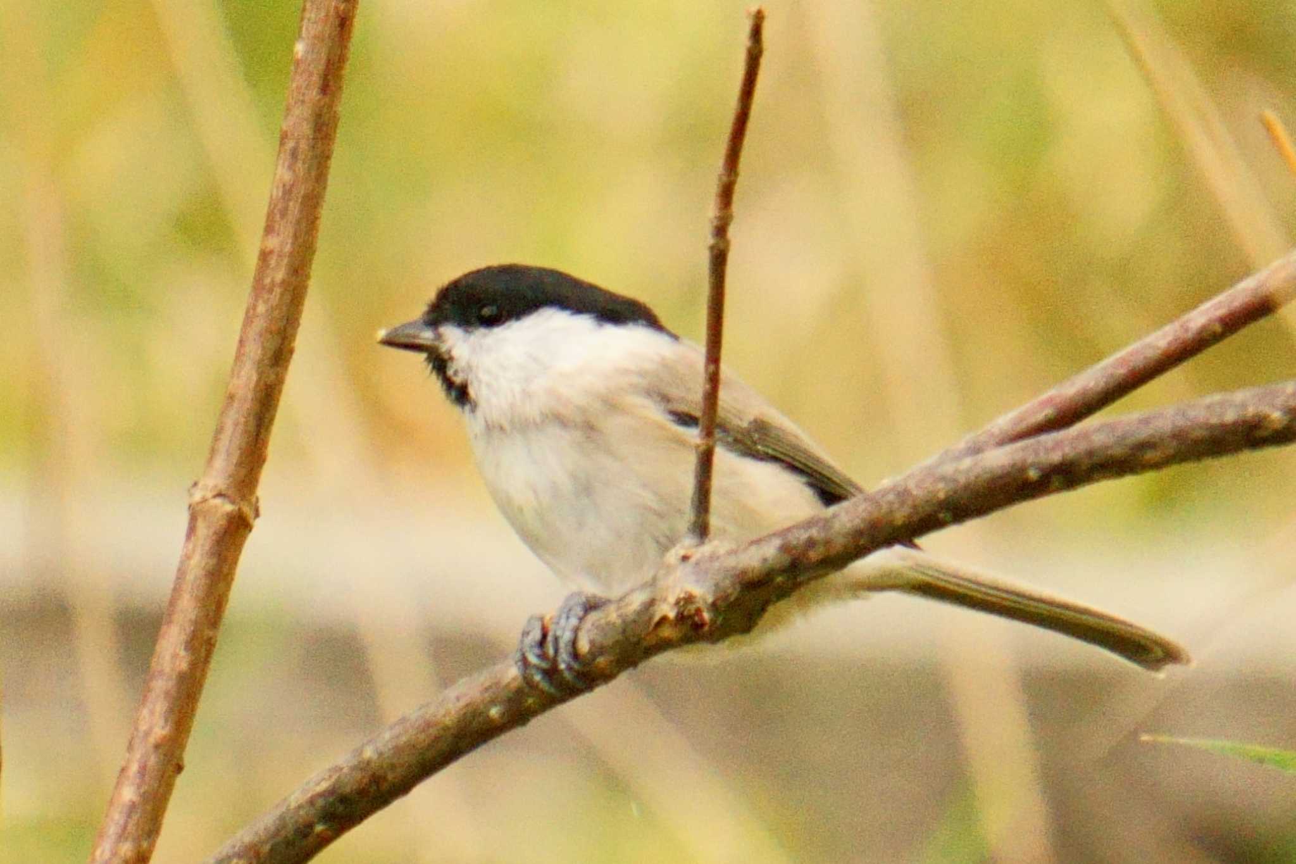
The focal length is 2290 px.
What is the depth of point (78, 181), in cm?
34.5
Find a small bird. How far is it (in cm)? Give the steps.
Position in the image: (631, 459)
Endpoints: (379, 336), (1182, 659)
Apparent span = sqrt((1182 - 379)^2 + (659 - 336)^2) = 866 px
True span: about 13.2 cm
Distance from the camera = focal length * true span / apparent span = 2290 * 13.2 / 866 = 34.9 cm
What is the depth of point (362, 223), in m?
0.38
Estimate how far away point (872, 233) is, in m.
0.33
